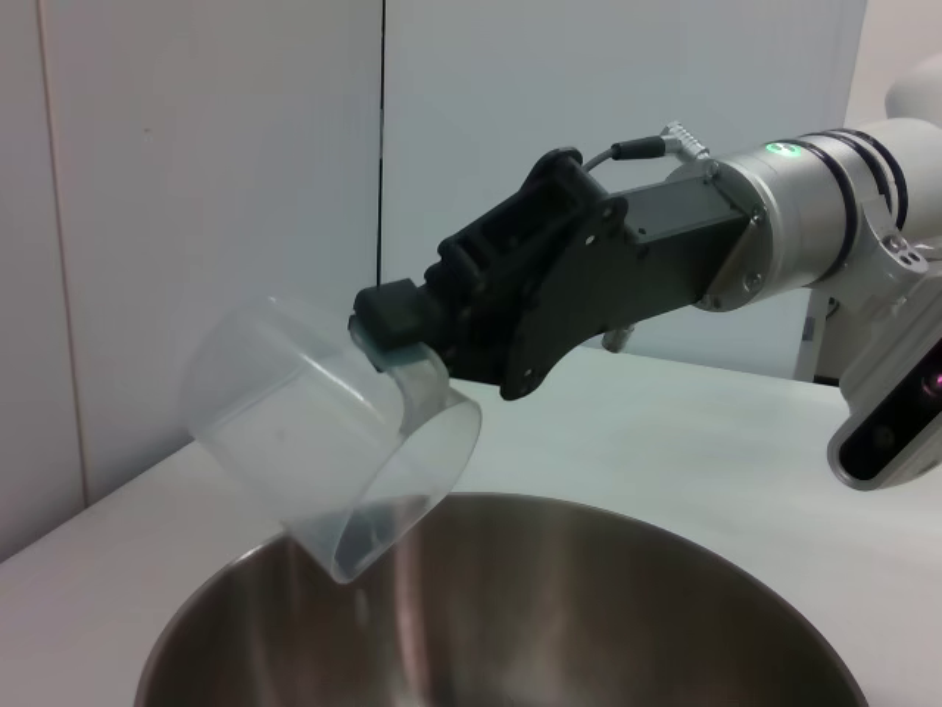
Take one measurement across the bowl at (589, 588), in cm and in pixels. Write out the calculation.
Physical size ≈ 21.1 cm
Opposite edges: (187, 600), (783, 600)
Size in pixels = 783 − 187 = 596 px
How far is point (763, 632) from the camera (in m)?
0.327
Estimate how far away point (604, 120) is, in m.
0.778
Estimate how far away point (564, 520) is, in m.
0.384
